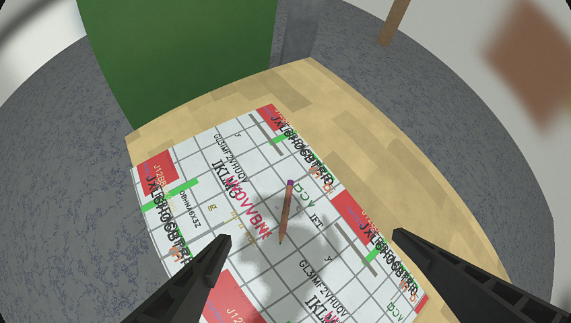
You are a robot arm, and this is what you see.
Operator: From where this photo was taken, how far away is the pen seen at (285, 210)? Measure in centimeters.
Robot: 29.2 cm
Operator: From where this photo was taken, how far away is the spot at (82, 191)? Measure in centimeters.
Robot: 75.0 cm
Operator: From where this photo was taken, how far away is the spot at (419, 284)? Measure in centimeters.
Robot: 25.7 cm
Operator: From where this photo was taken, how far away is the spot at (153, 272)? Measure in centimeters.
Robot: 66.5 cm
